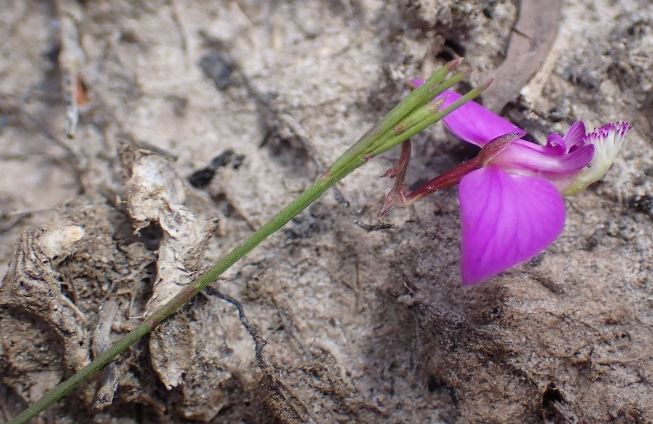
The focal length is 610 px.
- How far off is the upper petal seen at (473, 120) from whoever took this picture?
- 66 mm
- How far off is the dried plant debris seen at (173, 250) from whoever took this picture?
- 67 mm
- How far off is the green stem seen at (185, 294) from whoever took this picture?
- 63 mm
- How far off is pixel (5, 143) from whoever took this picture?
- 87 mm
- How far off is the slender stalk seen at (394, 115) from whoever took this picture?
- 59 mm
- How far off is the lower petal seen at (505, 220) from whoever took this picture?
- 58 mm
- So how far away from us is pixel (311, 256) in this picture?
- 73 mm
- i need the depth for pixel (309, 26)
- 84 mm
